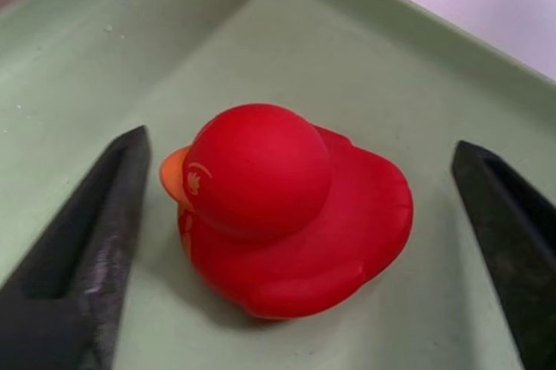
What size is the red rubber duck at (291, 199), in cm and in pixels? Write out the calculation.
Physical span ~ 4.4 cm
Endpoints: (202, 276), (353, 146)
Span in pixels = sqrt((353 - 202)**2 + (276 - 146)**2) = 199 px
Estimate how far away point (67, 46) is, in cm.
14.5
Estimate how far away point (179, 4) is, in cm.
15.9
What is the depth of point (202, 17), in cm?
15.7
